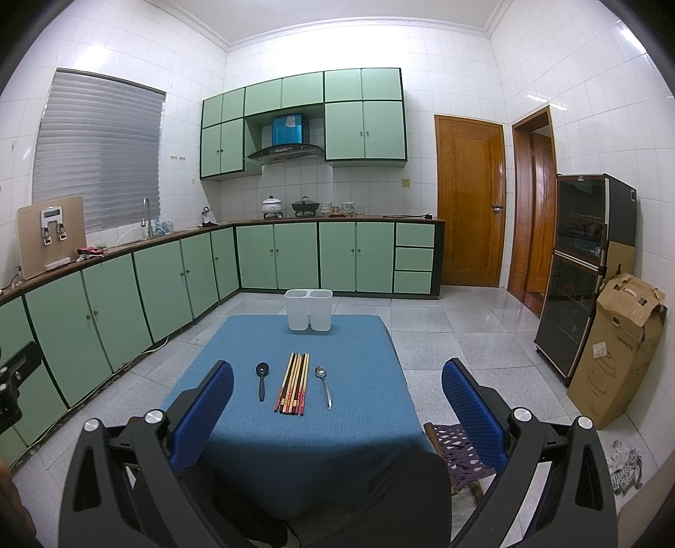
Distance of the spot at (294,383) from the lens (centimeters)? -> Approximately 58.3 cm.
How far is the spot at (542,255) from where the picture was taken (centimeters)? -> 241.6 cm, roughly.
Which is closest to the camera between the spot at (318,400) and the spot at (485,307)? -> The spot at (318,400) is the nearer one.
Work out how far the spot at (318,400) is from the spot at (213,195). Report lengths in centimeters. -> Looks like 318.7 cm.
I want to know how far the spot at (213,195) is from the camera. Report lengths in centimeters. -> That's 291.5 cm.
